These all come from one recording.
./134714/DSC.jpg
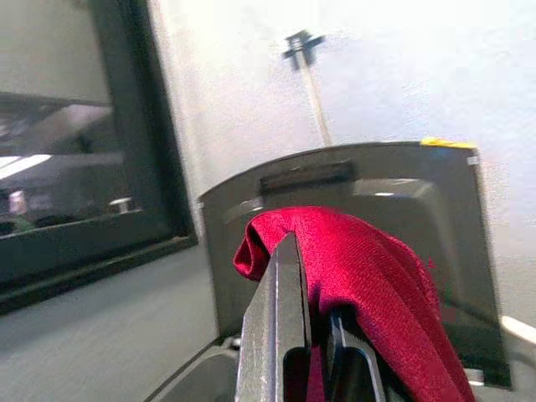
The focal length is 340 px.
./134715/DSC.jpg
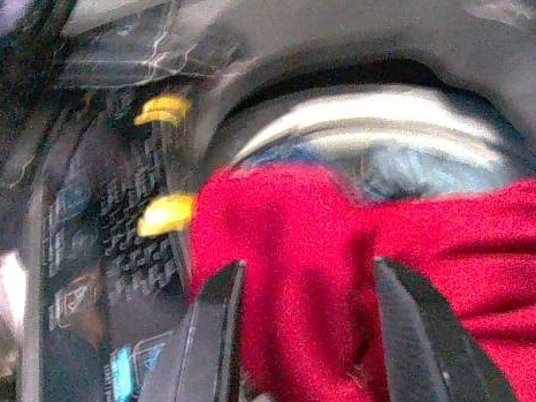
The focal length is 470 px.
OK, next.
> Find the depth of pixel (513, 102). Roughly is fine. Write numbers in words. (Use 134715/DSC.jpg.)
forty-three centimetres
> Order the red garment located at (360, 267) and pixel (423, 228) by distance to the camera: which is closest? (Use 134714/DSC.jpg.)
the red garment located at (360, 267)
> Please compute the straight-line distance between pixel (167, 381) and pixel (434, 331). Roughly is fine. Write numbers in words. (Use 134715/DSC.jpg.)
five centimetres
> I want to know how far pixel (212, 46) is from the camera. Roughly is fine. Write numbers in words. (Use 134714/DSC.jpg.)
seventy centimetres
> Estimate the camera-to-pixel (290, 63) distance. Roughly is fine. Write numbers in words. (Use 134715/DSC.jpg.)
forty-three centimetres
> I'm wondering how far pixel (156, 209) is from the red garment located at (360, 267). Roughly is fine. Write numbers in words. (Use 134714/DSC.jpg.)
sixty-nine centimetres
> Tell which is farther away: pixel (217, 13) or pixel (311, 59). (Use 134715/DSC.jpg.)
pixel (311, 59)
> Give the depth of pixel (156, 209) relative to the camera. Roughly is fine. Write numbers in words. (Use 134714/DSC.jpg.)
seventy-two centimetres
